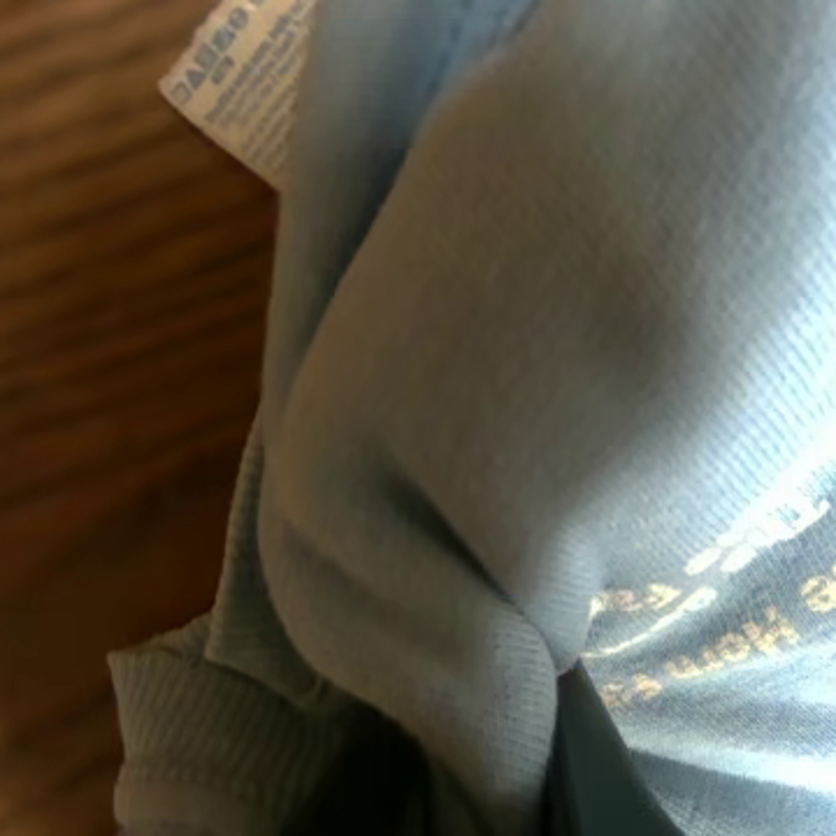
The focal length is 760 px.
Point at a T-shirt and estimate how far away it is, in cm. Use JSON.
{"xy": [672, 349], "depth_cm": 7.6}
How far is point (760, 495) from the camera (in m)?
0.088
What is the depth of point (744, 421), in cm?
8.0
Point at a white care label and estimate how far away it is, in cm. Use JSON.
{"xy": [235, 56], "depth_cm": 8.1}
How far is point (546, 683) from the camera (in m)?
0.075
